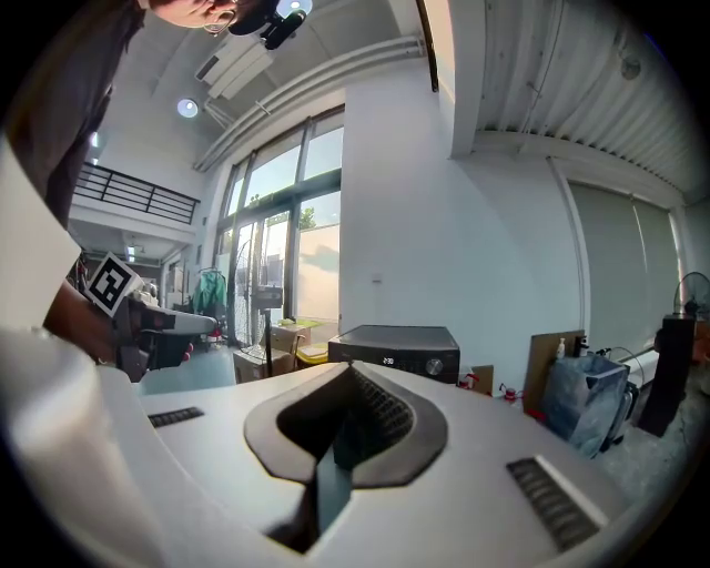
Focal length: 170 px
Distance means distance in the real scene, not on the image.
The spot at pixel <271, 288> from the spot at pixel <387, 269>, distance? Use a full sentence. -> The direct distance between the spot at pixel <271, 288> and the spot at pixel <387, 269> works out to 0.98 m.
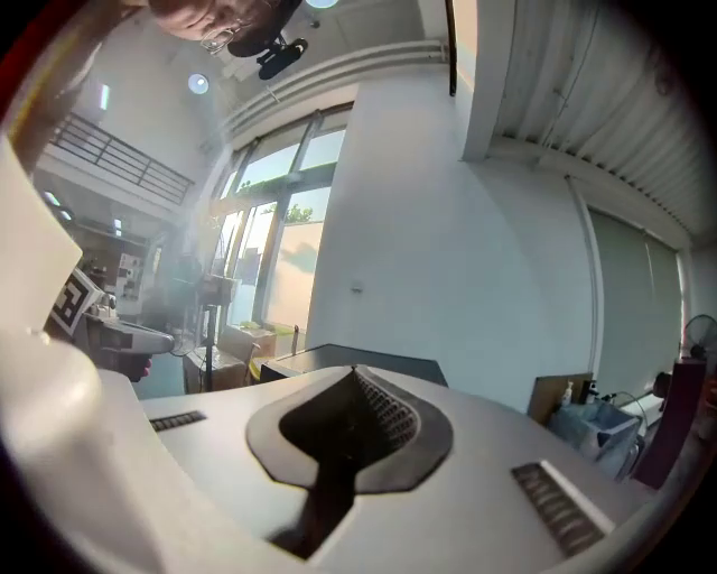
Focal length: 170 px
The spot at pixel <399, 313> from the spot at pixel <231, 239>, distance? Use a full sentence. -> The direct distance between the spot at pixel <399, 313> and the spot at pixel <231, 239> works out to 2.86 m.
